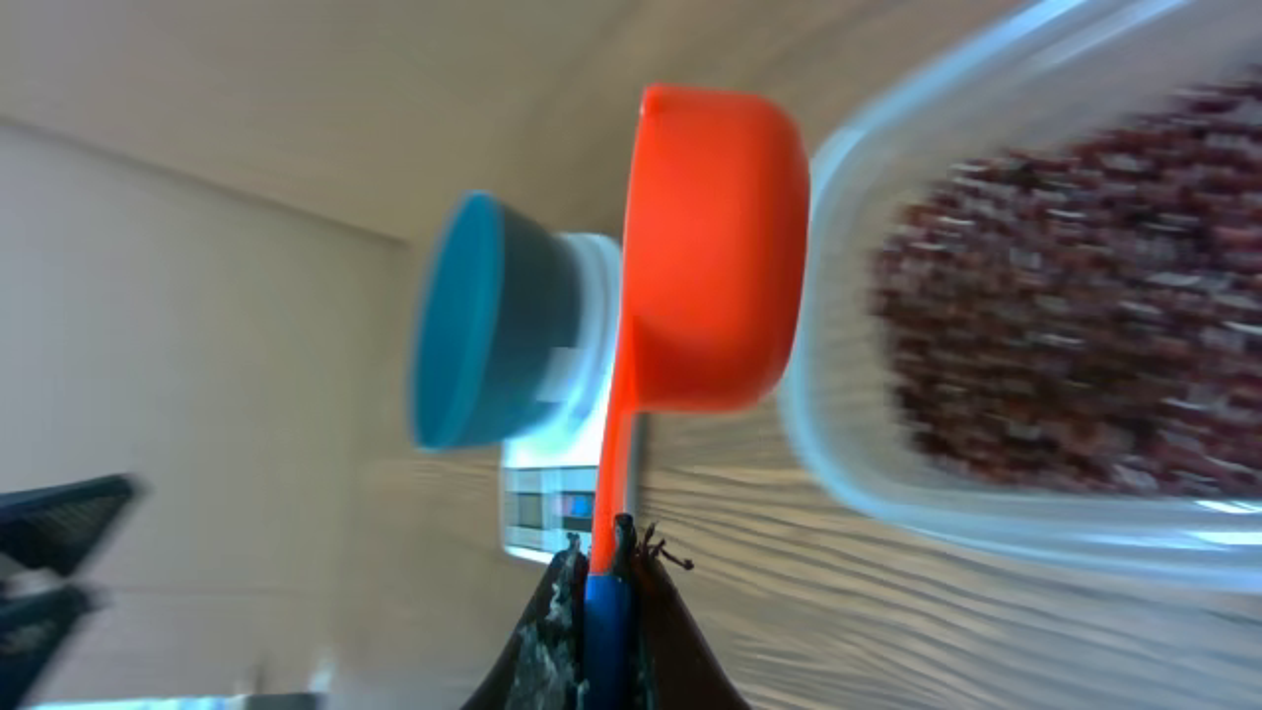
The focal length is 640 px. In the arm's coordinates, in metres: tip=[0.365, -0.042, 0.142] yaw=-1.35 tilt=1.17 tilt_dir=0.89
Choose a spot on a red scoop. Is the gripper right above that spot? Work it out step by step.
Red scoop: pixel (714, 249)
Where the gripper would land: (1085, 598)
Gap right in the image ≈ 0.019 m, ignoring height (the point only appears left of the landing spot because of the viewpoint)
Gap up in the image ≈ 0.049 m
Image right, in the arm's axes = (cos(yaw), sin(yaw)) = (cos(-1.35), sin(-1.35)) = (0.219, -0.976)
Image up, in the arm's axes = (-sin(yaw), cos(yaw)) = (0.976, 0.219)
Move = gap right × image right + gap up × image up = 0.019 × (0.219, -0.976) + 0.049 × (0.976, 0.219) = (0.052, -0.008) m
Target = tip + move = (0.365, -0.042) + (0.052, -0.008) = (0.417, -0.050) m
Distance to move = √(0.052² + (-0.008)²) = 0.053 m
Lined up (within 0.02 m)? 0.053 ≥ 0.02, so no
